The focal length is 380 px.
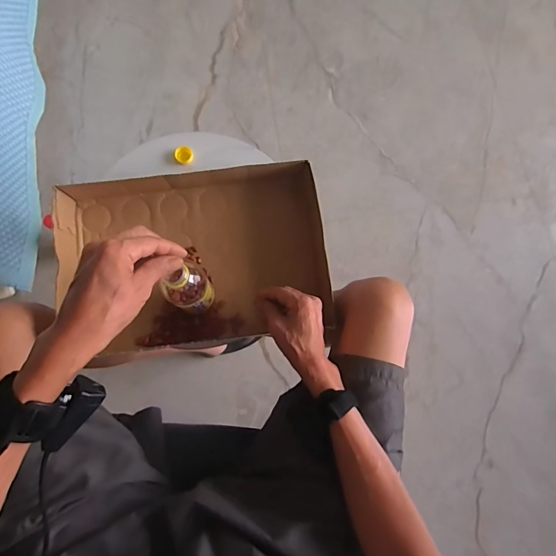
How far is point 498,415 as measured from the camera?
3.424 feet

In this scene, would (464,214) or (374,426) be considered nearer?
(374,426)

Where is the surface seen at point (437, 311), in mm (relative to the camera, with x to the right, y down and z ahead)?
(463, 96, 1113)

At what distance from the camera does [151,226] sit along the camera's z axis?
0.66 m

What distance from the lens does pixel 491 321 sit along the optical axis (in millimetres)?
1108

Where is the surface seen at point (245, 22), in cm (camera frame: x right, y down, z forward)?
(-11.1, -87.3, 130.7)

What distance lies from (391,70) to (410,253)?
0.66 metres

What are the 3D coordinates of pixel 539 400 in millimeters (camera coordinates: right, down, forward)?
(723, 338, 1058)

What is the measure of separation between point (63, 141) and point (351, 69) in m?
0.96

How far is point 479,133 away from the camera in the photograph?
124.8 cm

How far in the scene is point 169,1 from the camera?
4.301 feet

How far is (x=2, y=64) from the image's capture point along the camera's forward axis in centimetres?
99.0

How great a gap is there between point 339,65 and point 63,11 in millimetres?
995

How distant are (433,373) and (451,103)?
89.0 cm

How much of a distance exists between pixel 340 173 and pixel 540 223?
2.088 ft

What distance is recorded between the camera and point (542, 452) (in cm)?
102.8

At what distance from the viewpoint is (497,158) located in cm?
121.1

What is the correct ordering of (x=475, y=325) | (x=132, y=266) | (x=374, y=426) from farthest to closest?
(x=475, y=325)
(x=374, y=426)
(x=132, y=266)

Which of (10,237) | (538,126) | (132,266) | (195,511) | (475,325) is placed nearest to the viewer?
(132,266)

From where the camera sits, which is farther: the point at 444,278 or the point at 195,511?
the point at 444,278

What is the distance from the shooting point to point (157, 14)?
4.270 feet

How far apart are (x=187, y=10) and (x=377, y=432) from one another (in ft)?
4.74
